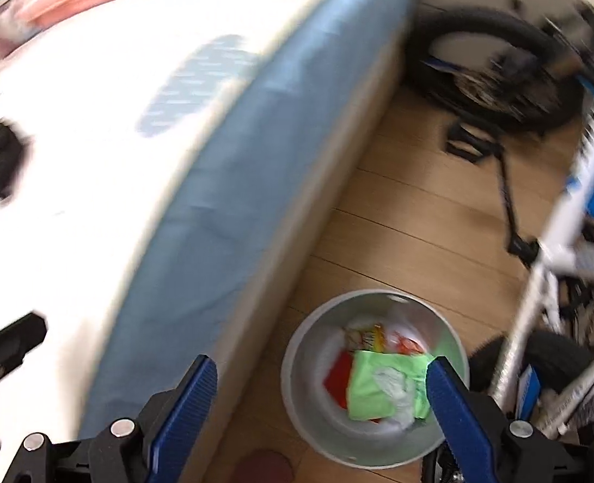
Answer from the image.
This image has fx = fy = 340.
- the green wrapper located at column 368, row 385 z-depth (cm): 53.2
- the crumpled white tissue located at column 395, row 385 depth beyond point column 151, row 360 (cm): 25.4
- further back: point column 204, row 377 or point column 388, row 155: point column 388, row 155
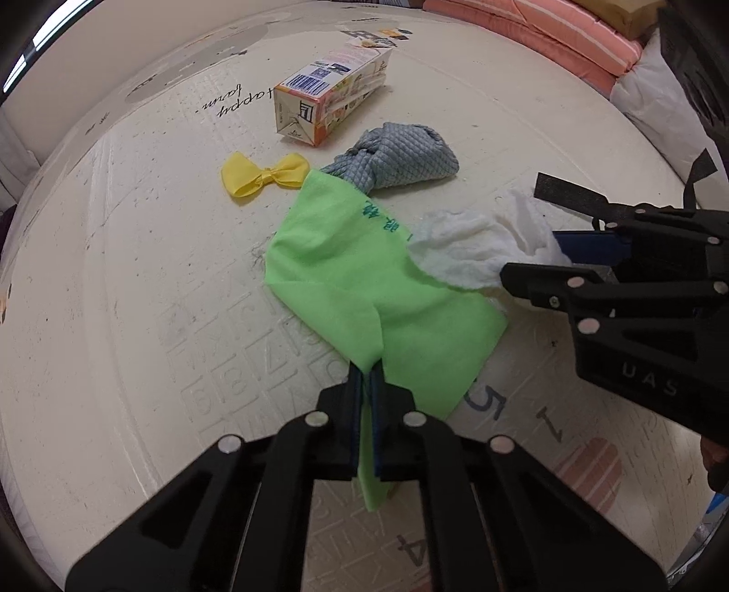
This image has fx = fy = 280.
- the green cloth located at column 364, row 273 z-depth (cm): 14.0
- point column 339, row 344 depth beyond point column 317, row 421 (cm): 4.7
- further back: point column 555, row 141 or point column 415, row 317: point column 555, row 141
